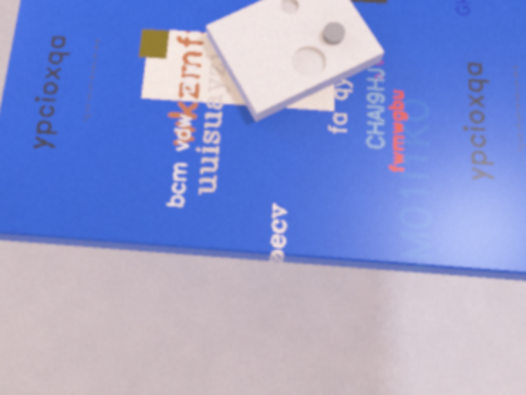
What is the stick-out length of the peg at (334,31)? About 0.8 cm.
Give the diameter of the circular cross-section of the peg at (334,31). About 2.0 cm.
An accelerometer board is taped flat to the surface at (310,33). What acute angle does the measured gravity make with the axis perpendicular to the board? About 0 degrees.
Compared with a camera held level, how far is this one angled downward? About 73 degrees.
